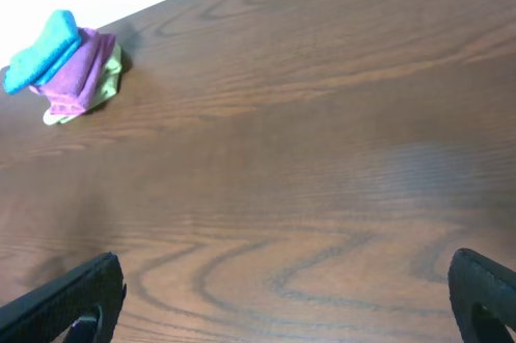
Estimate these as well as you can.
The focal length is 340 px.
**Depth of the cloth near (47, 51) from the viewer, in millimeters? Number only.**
557

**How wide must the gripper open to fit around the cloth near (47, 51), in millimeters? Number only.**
66

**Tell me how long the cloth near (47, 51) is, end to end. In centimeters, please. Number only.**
16.8

